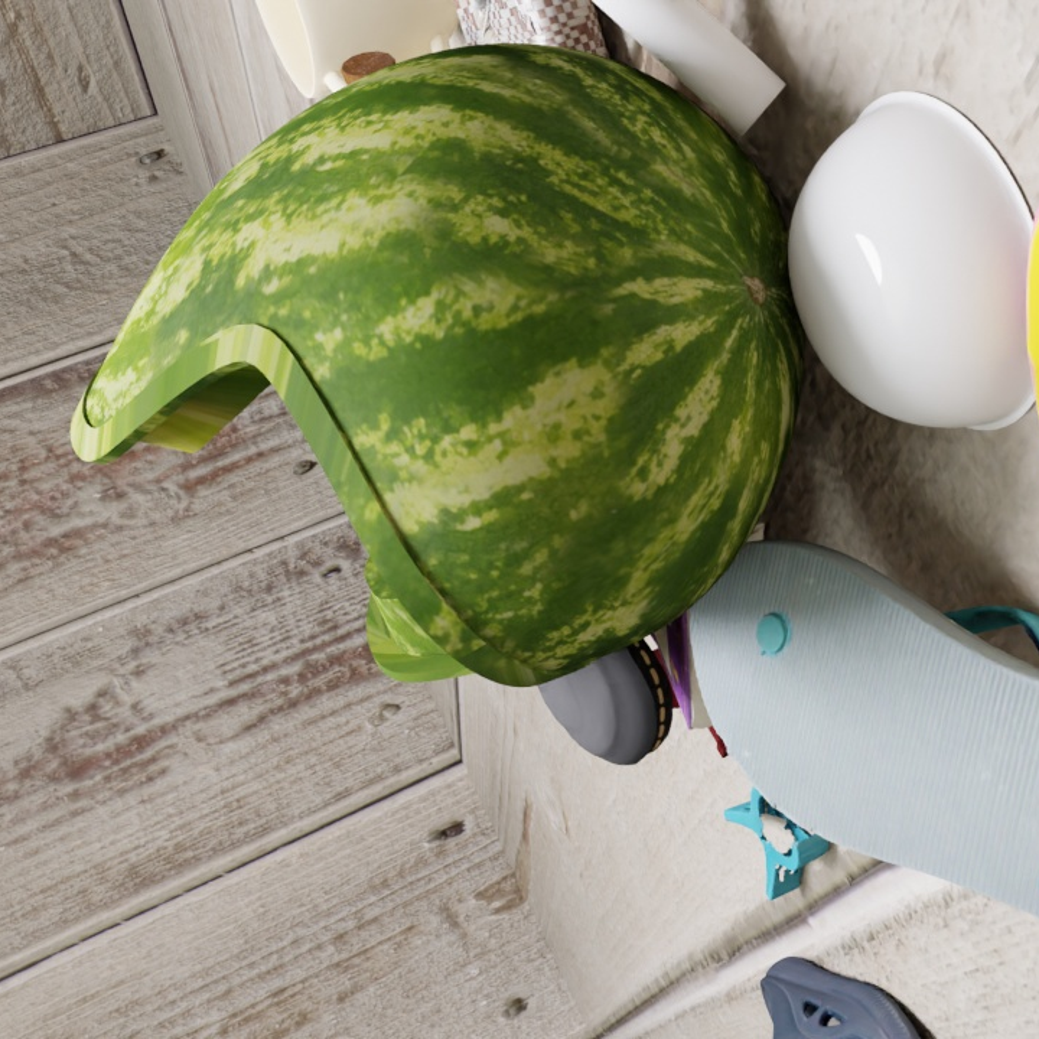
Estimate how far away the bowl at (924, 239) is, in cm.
41.4
